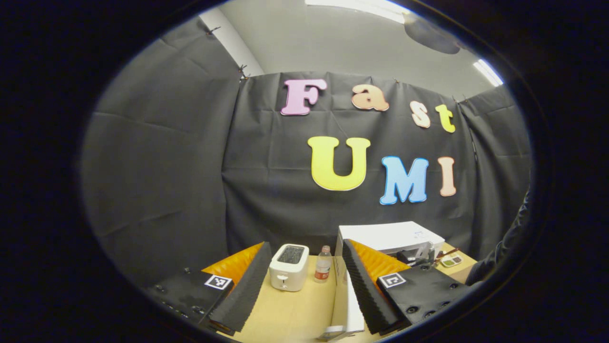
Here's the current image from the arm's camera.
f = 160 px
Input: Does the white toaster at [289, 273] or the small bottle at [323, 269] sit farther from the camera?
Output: The small bottle is more distant.
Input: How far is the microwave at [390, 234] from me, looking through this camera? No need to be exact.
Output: The camera is 524 millimeters from the microwave at [390, 234].
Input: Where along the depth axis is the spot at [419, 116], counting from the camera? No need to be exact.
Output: 781 millimeters, roughly.
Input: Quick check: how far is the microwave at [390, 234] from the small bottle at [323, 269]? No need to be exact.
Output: Somewhere around 326 millimeters.
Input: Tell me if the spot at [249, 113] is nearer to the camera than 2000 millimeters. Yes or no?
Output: Yes.
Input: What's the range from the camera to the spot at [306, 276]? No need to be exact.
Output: That's 552 millimeters.
